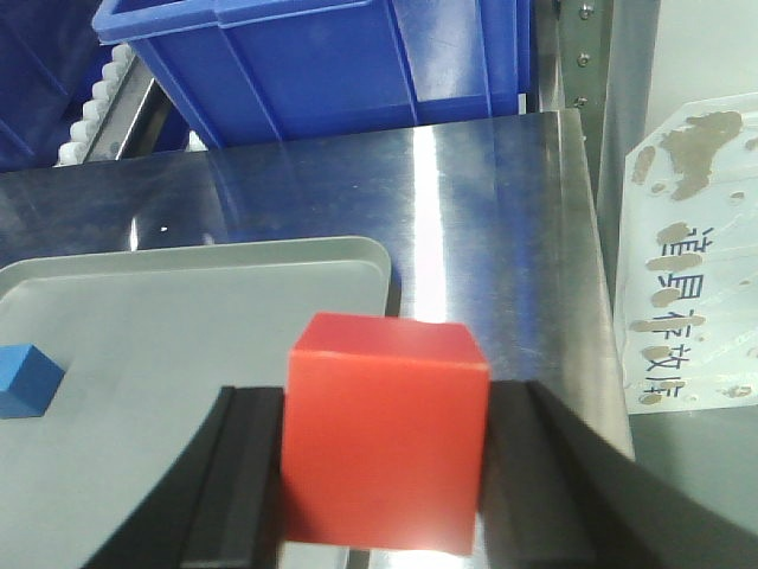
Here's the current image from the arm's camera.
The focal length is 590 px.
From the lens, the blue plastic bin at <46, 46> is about 70.6 centimetres away.
